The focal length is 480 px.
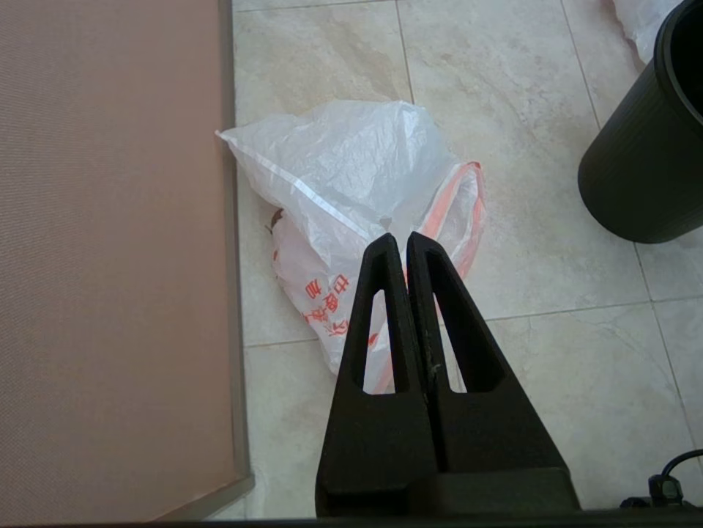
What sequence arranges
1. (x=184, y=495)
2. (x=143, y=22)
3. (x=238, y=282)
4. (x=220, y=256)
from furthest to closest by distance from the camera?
(x=238, y=282)
(x=220, y=256)
(x=143, y=22)
(x=184, y=495)

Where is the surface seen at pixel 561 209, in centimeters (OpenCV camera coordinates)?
(33.0, -8.6, 74.7)

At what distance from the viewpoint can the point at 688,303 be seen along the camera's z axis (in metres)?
0.695

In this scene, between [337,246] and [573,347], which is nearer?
[337,246]

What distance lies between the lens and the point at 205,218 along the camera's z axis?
0.582m

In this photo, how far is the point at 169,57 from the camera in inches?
21.83

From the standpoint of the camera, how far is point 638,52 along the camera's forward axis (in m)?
0.849

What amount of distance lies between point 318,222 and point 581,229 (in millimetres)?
435

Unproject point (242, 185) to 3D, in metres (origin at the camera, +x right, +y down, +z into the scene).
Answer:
(-0.168, -0.119, 0.739)

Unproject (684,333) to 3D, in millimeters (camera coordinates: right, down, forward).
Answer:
(485, 101, 681)

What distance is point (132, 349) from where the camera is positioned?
0.396m

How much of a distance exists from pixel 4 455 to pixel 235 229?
1.516ft

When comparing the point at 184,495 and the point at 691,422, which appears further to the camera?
the point at 691,422

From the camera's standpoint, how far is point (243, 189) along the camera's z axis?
29.07 inches

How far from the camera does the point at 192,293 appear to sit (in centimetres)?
51.3

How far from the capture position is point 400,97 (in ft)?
2.689

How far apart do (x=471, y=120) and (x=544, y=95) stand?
0.143 meters

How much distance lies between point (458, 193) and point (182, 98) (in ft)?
1.289

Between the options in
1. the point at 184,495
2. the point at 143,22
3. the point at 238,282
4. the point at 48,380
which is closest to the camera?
the point at 48,380

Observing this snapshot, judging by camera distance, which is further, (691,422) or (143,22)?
(691,422)

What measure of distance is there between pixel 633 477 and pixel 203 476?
549 mm

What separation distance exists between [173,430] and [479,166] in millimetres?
544

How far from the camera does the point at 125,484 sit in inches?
14.43
